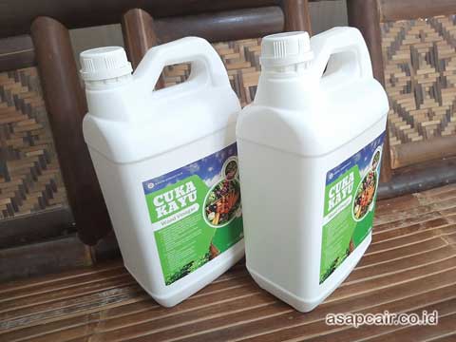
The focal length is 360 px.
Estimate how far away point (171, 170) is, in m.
0.40
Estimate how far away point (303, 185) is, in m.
0.38
